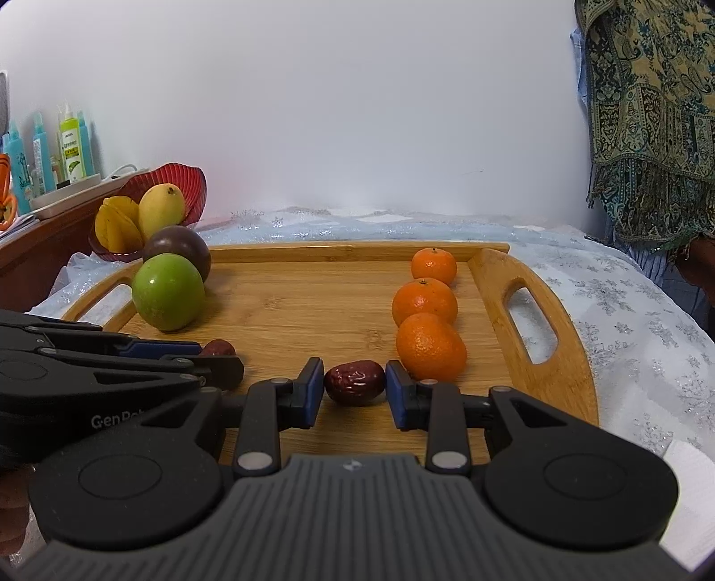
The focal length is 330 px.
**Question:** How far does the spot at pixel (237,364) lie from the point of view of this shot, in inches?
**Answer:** 6.9

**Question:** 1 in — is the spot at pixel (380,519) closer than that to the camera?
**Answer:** no

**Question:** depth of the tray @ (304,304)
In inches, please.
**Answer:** 10.3

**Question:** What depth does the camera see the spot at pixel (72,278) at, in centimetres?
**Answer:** 35.6

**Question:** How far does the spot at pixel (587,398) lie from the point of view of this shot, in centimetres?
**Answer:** 12.2

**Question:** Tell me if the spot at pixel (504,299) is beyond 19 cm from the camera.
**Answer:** yes

